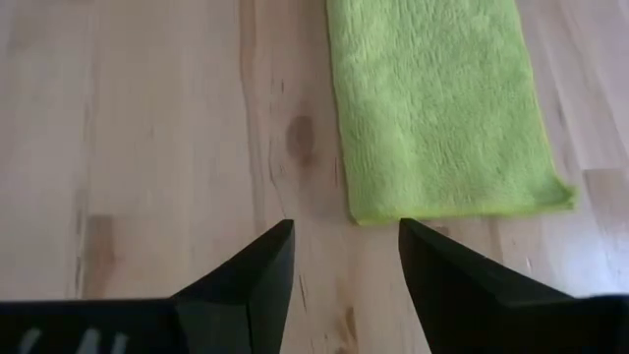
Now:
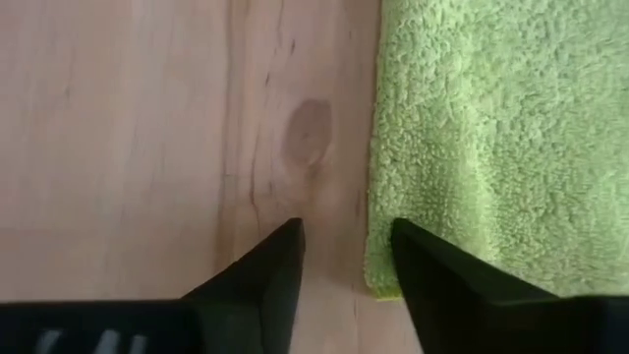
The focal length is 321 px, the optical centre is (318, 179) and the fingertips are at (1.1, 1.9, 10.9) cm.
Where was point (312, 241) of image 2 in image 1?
[312, 200]
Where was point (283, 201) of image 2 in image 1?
[291, 177]
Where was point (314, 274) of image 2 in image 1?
[316, 219]
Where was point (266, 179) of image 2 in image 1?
[279, 166]
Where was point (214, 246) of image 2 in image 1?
[253, 211]
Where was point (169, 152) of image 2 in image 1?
[219, 161]
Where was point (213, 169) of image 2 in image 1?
[245, 166]
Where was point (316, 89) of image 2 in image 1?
[301, 110]
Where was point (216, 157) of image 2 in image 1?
[247, 159]
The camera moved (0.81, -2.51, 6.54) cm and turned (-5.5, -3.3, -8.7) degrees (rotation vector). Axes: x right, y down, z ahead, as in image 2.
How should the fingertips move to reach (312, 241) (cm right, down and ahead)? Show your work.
Same point in image 1: (312, 200)
Lens distortion: small
Without the rotation = (312, 200) rotated by (5.5, 3.3, 8.7) degrees = (330, 170)
Shift in y = 170 − 241 = -71 px
Pixels from centre = 170 − 179 = -9 px
Depth = (focal length × move down − pixels from centre × move ahead) / shift = (321 × (-2.51) − (-9) × 6.54) / (-71) = (-805.71 − (-58.86)) / (-71) = -746.85 / (-71) = 10.5 cm
Right of the camera = (x − centre x) × depth / focal length = (312 − 318) × 10.5 / 321 = -0.2 cm
Down from the camera = (y − centre y) × depth / focal length = (241 − 179) × 10.5 / 321 = 2.0 cm
From the fingertips = (right, down, depth) − fingertips = (-0.2, 2.0, 10.5) − (1.1, 1.9, 10.9) = (-1.3, 0.1, -0.4) cm
If I closed now, would that point be between the fingertips? yes
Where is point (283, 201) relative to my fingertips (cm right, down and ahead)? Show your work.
Same point in image 1: (291, 177)
Lens distortion: small
Without the rotation = (291, 177) rotated by (5.5, 3.3, 8.7) degrees = (312, 144)
Shift in y = 144 − 201 = -57 px
Pixels from centre = 144 − 179 = -35 px
Depth = (focal length × move down − pixels from centre × move ahead) / shift = (321 × (-2.51) − (-35) × 6.54) / (-57) = (-805.71 − (-228.9)) / (-57) = -576.81 / (-57) = 10.1 cm
Right of the camera = (x − centre x) × depth / focal length = (283 − 318) × 10.1 / 321 = -1.1 cm
Down from the camera = (y − centre y) × depth / focal length = (201 − 179) × 10.1 / 321 = 0.7 cm
From the fingertips = (right, down, depth) − fingertips = (-1.1, 0.7, 10.1) − (1.1, 1.9, 10.9) = (-2.2, -1.2, -0.8) cm
If I closed now, would that point be between the fingertips? maybe
